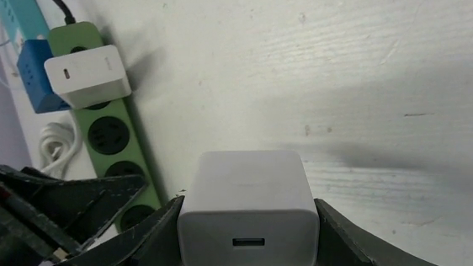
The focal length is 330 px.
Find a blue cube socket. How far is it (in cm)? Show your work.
Position in the image: (35, 54)
Endpoints: (27, 40), (52, 111)
Span in pixels = sqrt((52 - 27)^2 + (111 - 40)^2) = 75 px
Physical span ≈ 7.7 cm
Depth = focal length * physical span / span in pixels = 330 * 7.7 / 75 = 33.9 cm
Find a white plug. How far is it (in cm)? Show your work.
Position in the image: (87, 77)
Endpoints: (52, 87), (124, 67)
Span in pixels = sqrt((124 - 52)^2 + (87 - 67)^2) = 75 px
Physical span ≈ 5.5 cm
Depth = focal length * physical span / span in pixels = 330 * 5.5 / 75 = 24.2 cm
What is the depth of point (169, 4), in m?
0.257
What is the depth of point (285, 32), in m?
0.196
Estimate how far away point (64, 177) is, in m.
0.529
